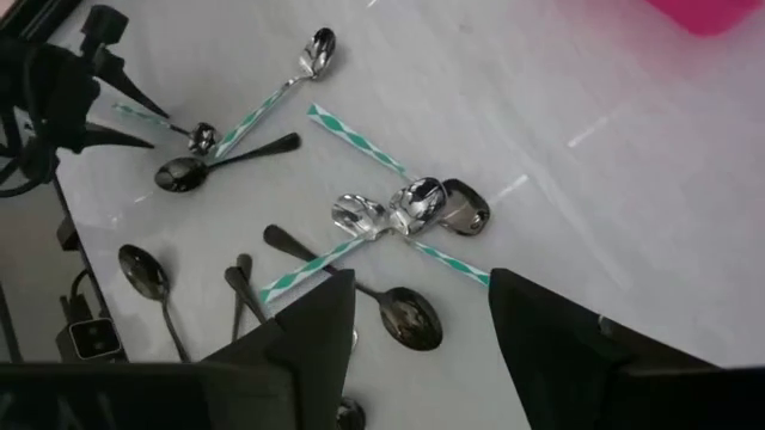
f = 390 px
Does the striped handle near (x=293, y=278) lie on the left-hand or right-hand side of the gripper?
left
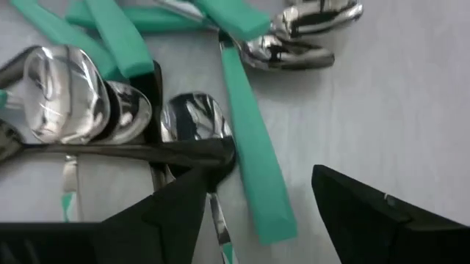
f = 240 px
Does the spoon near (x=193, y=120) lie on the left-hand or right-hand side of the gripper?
left
